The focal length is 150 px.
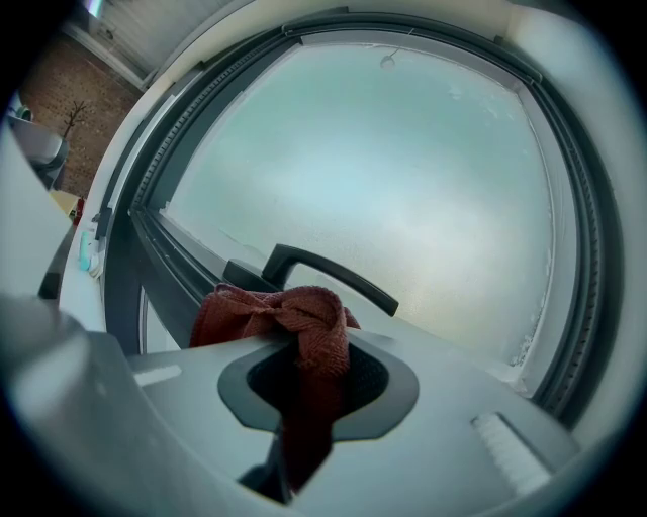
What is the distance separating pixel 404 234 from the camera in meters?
0.155

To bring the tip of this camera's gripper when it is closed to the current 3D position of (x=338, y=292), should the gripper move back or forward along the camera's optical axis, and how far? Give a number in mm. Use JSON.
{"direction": "forward", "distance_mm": 54}

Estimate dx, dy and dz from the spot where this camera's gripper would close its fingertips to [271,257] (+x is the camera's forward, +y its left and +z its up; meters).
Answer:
(0.040, 0.044, 0.049)

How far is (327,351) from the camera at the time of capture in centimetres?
7.0

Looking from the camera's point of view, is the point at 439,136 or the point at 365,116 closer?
the point at 439,136

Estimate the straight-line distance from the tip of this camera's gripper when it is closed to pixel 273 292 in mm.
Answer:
52

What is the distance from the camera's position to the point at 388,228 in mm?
160

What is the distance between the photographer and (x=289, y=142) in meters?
0.207

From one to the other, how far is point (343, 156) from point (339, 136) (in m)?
0.039

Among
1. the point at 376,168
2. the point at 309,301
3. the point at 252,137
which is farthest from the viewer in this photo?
the point at 252,137

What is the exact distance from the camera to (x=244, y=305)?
0.089 meters

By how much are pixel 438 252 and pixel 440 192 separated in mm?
76

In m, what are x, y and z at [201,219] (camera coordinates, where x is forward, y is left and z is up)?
(0.228, 0.216, 0.060)

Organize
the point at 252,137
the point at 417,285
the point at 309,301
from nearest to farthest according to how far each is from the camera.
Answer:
1. the point at 309,301
2. the point at 417,285
3. the point at 252,137

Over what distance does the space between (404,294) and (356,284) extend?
7.1 centimetres

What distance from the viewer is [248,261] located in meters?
0.190

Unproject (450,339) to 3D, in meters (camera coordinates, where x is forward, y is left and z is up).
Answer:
(0.128, -0.143, -0.097)

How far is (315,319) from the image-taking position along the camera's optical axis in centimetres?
7.9

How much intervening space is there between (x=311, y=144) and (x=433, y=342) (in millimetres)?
299

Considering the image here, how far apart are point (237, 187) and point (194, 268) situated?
146mm

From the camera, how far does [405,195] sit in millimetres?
160

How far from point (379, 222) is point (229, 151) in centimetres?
30.4

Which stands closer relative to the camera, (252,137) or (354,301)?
(354,301)

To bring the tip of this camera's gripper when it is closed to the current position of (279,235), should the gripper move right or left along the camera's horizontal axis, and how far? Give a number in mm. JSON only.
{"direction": "left", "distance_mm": 47}

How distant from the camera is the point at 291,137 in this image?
208mm

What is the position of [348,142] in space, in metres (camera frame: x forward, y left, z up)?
(0.185, -0.036, 0.155)

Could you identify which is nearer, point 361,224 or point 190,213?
point 361,224
